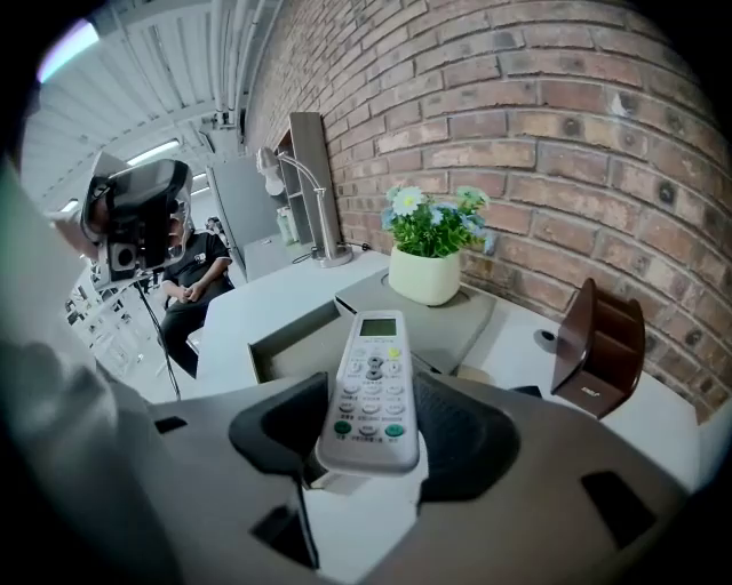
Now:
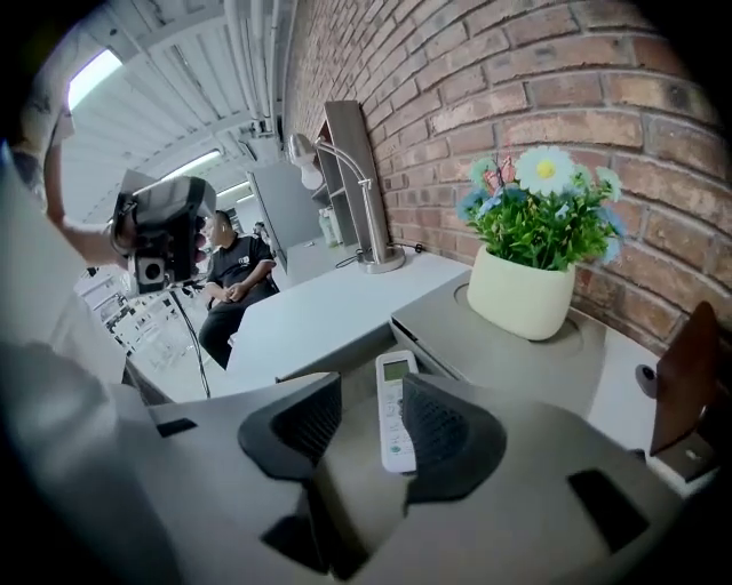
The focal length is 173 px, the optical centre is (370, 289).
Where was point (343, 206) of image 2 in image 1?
[300, 207]
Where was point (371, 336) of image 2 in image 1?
[317, 312]
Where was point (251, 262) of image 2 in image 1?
[207, 259]
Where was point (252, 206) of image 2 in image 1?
[206, 200]
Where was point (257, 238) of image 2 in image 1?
[214, 234]
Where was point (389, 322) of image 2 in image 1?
[333, 300]
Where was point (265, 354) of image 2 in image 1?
[235, 335]
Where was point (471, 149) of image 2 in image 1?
[405, 169]
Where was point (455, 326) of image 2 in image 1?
[378, 299]
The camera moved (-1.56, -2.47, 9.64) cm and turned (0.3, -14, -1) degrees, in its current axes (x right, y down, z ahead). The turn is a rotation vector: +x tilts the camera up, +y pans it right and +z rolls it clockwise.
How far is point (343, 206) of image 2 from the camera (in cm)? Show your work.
In image 1: (300, 207)
Lens distortion: too large to triangulate
Depth by eye ≈ 80.8 cm
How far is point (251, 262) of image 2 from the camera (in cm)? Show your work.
In image 1: (207, 259)
Lens distortion: too large to triangulate
Depth by eye ≈ 113.0 cm
